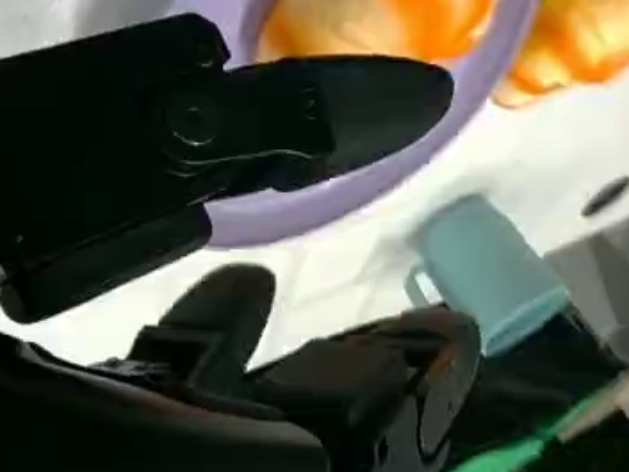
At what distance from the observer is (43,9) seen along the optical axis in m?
0.222

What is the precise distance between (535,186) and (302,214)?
263 millimetres

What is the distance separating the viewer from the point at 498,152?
0.468 metres

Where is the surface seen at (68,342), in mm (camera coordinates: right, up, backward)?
(-131, -57, -374)

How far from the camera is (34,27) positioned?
0.225m

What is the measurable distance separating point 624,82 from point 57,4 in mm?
394

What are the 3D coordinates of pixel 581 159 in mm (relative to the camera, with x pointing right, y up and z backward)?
(214, 61, -555)

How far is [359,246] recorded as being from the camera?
1.538 feet

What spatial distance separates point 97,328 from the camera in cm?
37.7

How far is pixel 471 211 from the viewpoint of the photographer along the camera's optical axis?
494mm

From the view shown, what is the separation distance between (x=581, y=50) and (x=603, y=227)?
17.36 inches

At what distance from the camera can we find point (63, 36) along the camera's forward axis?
233 mm

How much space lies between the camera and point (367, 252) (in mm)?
485

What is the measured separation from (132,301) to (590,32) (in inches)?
10.58

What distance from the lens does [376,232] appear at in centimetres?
46.6

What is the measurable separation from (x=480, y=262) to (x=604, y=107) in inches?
5.88

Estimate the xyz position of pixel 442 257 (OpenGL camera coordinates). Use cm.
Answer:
(9.0, -1.5, -48.9)

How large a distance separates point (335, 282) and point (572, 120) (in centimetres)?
20.1
